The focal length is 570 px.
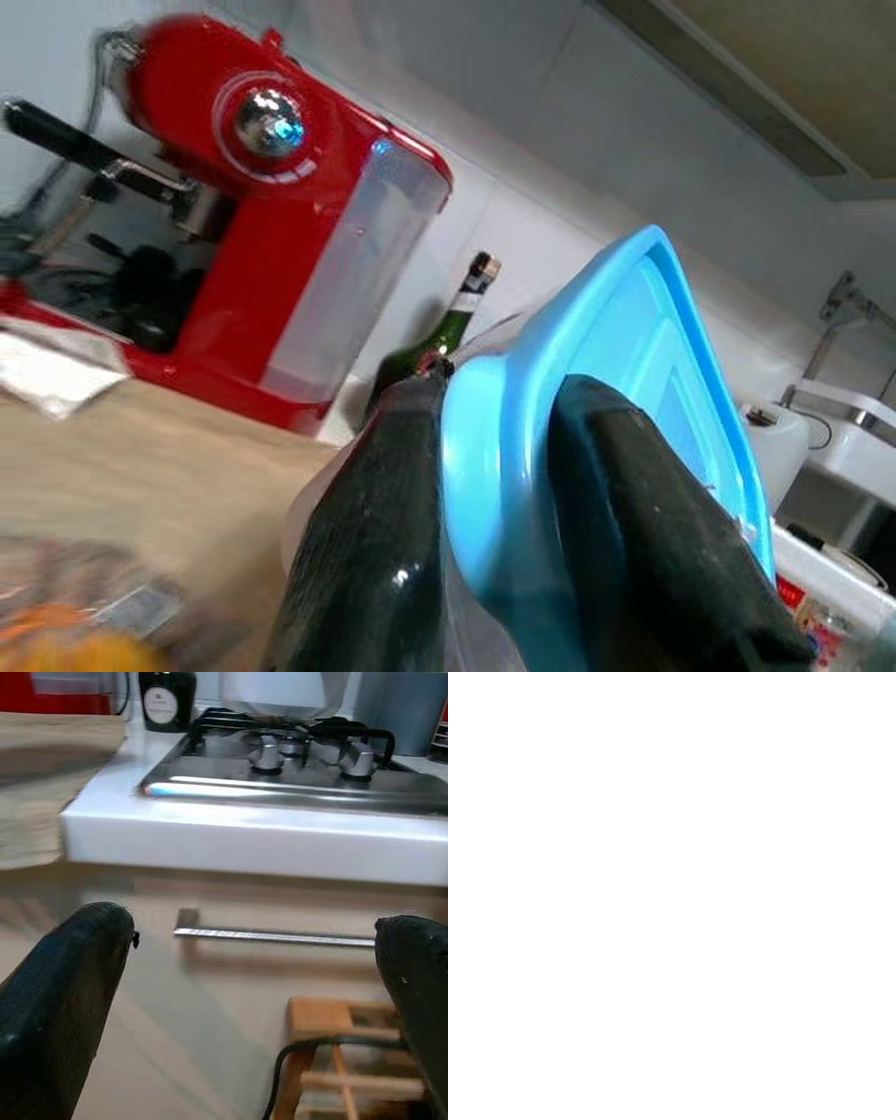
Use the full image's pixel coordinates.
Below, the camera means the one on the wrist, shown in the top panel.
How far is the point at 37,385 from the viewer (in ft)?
1.08

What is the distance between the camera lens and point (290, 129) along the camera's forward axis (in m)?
0.40

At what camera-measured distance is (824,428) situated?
2.664 ft

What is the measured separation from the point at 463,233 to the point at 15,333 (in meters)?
0.45

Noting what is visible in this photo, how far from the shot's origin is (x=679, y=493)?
6.3 cm

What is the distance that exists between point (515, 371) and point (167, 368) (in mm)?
391

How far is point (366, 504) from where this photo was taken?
63 mm

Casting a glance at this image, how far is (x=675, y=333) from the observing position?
0.19 metres

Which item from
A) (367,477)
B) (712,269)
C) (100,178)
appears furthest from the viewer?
(712,269)

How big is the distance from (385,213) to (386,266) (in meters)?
0.05

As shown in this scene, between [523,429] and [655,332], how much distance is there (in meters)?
0.11

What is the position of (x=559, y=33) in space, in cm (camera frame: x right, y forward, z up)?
(12.0, 65.4, 34.8)

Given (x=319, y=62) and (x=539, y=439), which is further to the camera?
(x=319, y=62)

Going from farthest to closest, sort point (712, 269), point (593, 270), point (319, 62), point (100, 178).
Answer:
1. point (712, 269)
2. point (319, 62)
3. point (100, 178)
4. point (593, 270)

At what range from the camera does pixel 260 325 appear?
1.389ft

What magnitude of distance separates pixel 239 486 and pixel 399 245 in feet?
0.75

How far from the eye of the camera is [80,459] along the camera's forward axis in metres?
0.30

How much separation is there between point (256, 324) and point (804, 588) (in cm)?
46.8

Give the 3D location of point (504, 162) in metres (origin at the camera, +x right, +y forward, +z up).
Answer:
(0.059, 0.673, 0.204)

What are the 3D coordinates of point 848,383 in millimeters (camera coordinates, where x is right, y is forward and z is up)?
(656, 945, -83)

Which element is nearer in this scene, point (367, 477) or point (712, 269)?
point (367, 477)

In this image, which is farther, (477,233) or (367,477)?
(477,233)

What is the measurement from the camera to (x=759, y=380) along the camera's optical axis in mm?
890
